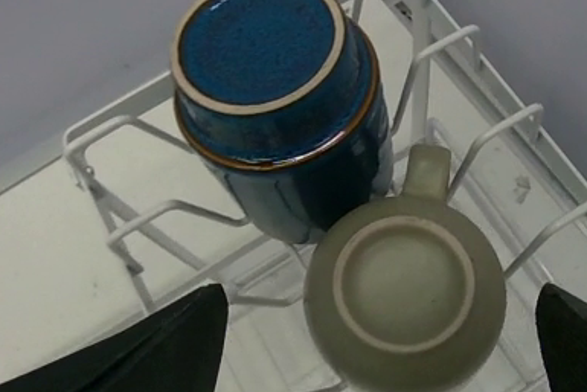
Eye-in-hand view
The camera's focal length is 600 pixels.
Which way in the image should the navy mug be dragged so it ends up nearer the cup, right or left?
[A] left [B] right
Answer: B
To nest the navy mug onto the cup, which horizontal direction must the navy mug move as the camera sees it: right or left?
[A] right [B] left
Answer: A
